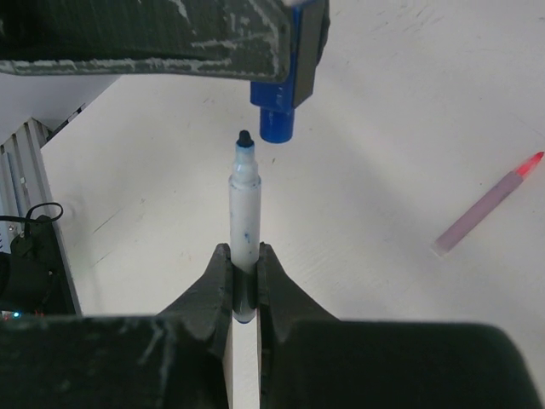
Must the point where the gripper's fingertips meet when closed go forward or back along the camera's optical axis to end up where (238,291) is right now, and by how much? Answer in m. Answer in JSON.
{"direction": "back", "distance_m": 0.033}

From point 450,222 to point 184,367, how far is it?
0.29 meters

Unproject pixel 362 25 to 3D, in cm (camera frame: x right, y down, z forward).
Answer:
(9.4, -19.0, 39.5)

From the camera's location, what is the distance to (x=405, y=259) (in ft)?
0.96

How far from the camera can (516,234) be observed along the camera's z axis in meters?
0.27

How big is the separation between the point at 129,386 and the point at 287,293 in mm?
64

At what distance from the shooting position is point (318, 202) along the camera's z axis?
0.34 metres

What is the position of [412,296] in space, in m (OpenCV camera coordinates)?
(0.105, 0.070, 0.282)

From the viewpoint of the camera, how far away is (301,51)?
0.255 ft

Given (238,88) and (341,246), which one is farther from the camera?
(238,88)

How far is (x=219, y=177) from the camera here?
390mm

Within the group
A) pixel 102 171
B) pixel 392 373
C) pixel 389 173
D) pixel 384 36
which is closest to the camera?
pixel 392 373

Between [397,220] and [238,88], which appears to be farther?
[238,88]

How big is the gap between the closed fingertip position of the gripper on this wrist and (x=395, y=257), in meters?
0.18

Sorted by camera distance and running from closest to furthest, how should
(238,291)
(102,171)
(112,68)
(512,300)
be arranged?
(112,68), (238,291), (512,300), (102,171)

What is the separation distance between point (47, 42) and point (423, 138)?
30.1cm

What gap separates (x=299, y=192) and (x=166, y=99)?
9.40 inches

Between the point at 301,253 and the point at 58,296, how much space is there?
29.0 centimetres

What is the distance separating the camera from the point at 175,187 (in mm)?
408

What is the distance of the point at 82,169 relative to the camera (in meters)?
0.48

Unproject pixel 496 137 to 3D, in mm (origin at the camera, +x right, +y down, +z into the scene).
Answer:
(178, -53, 302)

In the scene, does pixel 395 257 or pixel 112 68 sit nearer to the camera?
pixel 112 68

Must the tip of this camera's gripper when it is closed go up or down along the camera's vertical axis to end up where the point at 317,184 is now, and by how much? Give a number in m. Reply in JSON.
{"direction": "up", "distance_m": 0.038}

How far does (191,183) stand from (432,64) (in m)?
0.27

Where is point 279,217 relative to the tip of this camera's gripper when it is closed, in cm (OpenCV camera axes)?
(1.6, -0.7, 19.8)

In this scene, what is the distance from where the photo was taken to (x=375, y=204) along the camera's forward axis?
1.044 feet

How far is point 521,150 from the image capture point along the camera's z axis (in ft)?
0.96
